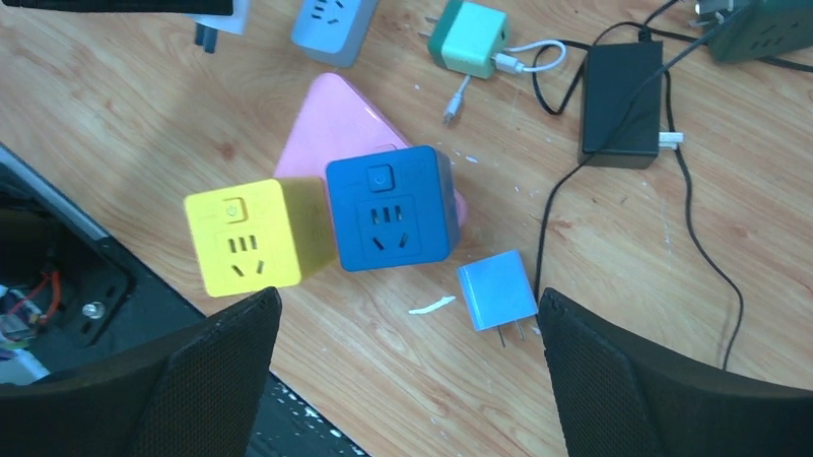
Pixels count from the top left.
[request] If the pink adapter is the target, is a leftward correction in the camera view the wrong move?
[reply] no
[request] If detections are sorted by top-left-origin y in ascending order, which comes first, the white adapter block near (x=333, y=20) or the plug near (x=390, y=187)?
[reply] the white adapter block
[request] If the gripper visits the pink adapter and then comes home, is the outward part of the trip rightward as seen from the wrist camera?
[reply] no
